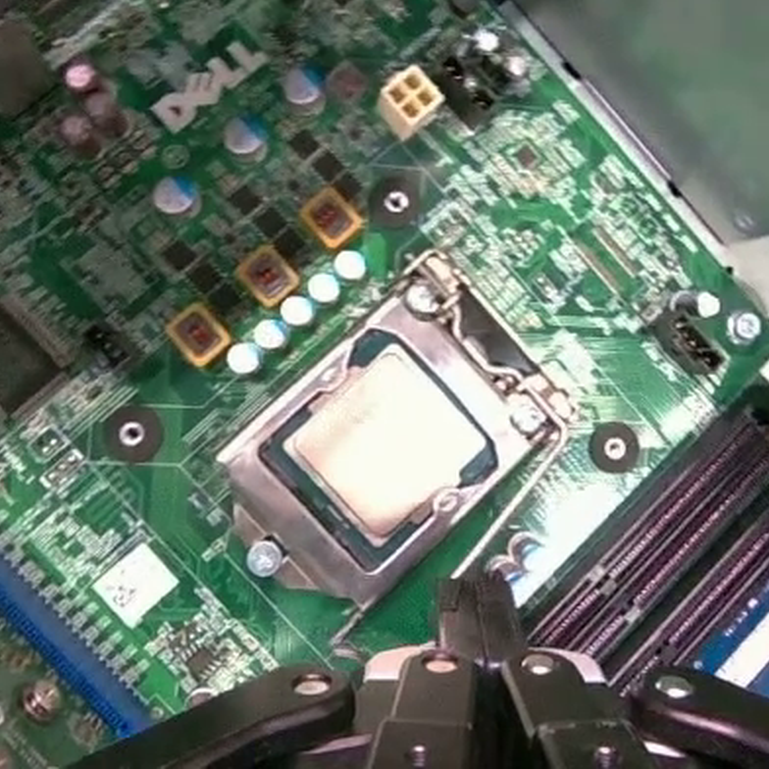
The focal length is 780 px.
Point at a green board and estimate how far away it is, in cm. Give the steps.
Position in the image: (569, 240)
Endpoints: (11, 557), (548, 66)
Size in the image = sqrt((548 - 11)**2 + (557 - 66)**2) = 728 px
Physical size ~ 15.9 cm
Depth = focal length * physical size / size in the image = 780 * 15.9 / 728 = 17.0 cm
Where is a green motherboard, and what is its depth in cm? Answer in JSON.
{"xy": [46, 322], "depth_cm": 16.1}
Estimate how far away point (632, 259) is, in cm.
18.4
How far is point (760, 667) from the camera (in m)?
0.158
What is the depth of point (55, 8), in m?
0.165
